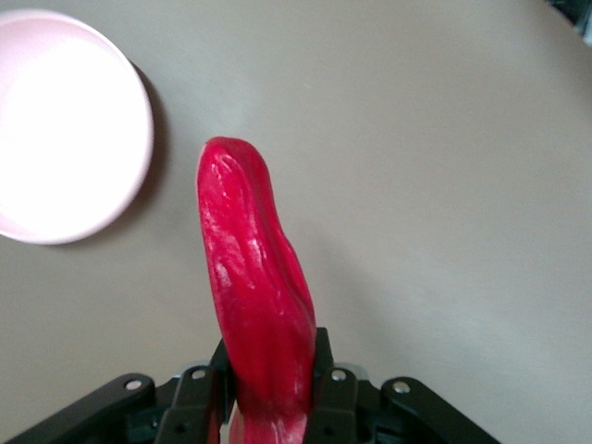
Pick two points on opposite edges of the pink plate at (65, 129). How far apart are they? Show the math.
Physical size ≈ 18.9 cm
Opposite edges: (76, 19), (76, 240)
Size in pixels = 240 − 19 = 221 px
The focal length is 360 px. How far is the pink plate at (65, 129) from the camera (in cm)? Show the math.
Depth = focal length × physical size ÷ size in pixels = 360 × 18.9 ÷ 221 = 30.8 cm
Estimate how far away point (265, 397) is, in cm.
12.4
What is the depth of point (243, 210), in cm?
11.9
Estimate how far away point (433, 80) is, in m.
0.325
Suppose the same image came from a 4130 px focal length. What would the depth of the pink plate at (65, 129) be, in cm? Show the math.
Depth = focal length × physical size ÷ size in pixels = 4130 × 18.9 ÷ 221 = 353.2 cm
